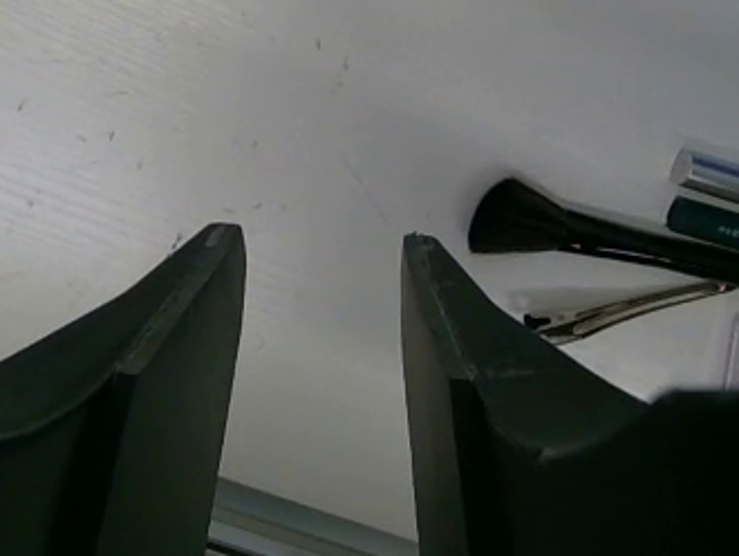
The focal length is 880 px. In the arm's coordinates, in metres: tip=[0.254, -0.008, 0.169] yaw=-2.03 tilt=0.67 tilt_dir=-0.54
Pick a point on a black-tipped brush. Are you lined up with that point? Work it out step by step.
Black-tipped brush: at (518, 220)
Going straight down, the gripper lands at: (306, 97)
Offset right in the image ≈ 0.074 m
Offset up in the image ≈ -0.042 m
Image right, in the arm's axes = (cos(yaw), sin(yaw)) = (cos(-2.03), sin(-2.03)) = (-0.443, -0.896)
Image up, in the arm's axes = (-sin(yaw), cos(yaw)) = (0.896, -0.443)
Move = offset right × image right + offset up × image up = 0.074 × (-0.443, -0.896) + (-0.042) × (0.896, -0.443) = (-0.070, -0.048) m
Target = tip + move = (0.254, -0.008) + (-0.070, -0.048) = (0.184, -0.056) m
Length of the move = √((-0.070)² + (-0.048)²) = 0.085 m
Lined up (within 0.02 m)? 0.085 ≥ 0.02, so no
